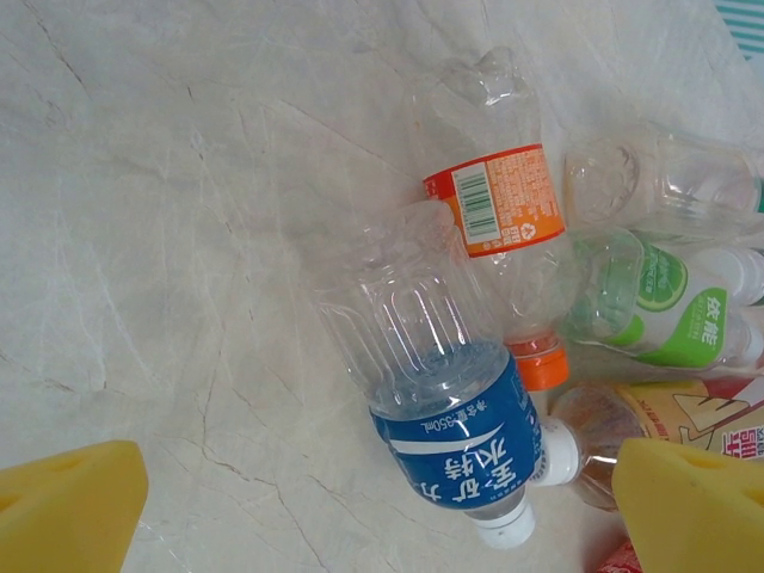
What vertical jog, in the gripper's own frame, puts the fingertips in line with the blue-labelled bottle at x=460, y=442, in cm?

Down by 5.9 centimeters

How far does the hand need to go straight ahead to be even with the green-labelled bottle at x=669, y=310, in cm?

About 13.8 centimeters

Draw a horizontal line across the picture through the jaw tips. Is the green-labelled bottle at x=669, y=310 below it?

Nope

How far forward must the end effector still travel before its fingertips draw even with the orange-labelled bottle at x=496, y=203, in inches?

About 4.9 inches

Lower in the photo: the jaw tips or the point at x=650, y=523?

The point at x=650, y=523

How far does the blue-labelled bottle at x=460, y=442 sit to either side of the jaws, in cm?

Right by 3.2 centimeters

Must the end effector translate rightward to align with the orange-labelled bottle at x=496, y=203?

Yep

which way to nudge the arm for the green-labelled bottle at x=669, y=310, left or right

Right

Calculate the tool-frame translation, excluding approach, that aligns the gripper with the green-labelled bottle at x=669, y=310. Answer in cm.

Right by 14.9 centimeters, then down by 4.2 centimeters

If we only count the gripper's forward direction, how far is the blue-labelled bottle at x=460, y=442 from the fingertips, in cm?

About 6.7 centimeters

